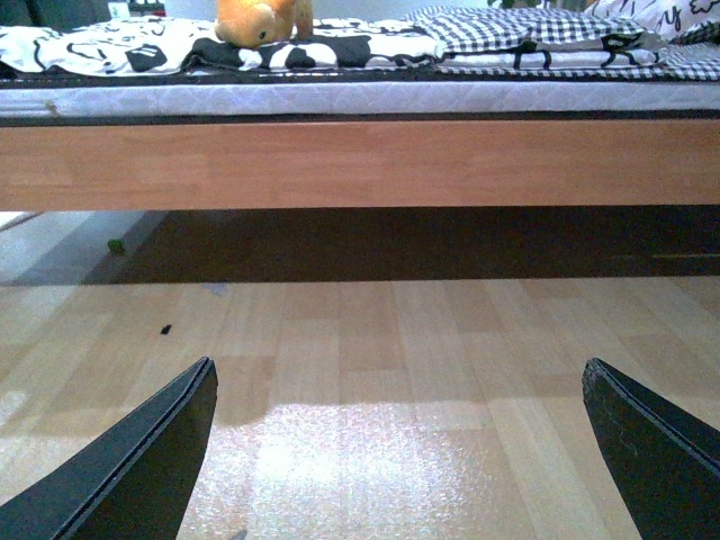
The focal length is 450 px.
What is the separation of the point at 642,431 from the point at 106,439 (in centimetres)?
9.5

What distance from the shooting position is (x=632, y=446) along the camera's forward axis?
8.5 centimetres

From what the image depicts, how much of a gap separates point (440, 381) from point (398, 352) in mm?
110

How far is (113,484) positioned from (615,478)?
0.303 ft

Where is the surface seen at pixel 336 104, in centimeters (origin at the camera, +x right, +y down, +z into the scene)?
(-4.4, -32.3, 84.5)

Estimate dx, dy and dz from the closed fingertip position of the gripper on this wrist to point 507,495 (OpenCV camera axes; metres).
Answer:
(0.205, 0.297, 0.541)

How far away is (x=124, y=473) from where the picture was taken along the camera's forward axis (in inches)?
2.71

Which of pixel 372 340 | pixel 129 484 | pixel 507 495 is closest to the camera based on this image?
pixel 129 484

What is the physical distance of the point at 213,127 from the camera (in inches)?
33.04

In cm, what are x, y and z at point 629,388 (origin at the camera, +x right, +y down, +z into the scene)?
(5.3, 2.2, 8.7)

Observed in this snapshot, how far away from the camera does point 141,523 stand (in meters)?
0.07

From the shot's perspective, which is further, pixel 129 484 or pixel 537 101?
pixel 537 101

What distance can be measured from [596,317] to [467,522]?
2.014 ft

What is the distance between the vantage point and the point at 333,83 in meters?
0.83

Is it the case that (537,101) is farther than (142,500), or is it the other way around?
(537,101)

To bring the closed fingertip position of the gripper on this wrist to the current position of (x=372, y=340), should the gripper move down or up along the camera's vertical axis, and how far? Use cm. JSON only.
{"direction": "down", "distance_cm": 11.8}

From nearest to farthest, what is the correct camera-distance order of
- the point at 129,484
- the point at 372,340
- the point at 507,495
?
the point at 129,484
the point at 507,495
the point at 372,340

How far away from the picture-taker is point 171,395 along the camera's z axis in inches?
3.37

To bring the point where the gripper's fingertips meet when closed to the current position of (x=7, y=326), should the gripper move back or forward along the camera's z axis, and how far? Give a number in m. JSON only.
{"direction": "forward", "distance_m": 0.879}

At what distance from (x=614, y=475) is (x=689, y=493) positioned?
1.8 centimetres

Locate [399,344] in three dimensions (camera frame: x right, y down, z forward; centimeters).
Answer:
(8.4, 14.9, 95.1)

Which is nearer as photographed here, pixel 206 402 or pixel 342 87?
pixel 206 402

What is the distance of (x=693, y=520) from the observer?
0.07 meters

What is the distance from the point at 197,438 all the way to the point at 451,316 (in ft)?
3.17

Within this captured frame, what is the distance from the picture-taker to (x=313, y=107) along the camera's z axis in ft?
2.78

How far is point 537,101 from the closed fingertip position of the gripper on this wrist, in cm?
89.1

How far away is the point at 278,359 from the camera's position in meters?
0.91
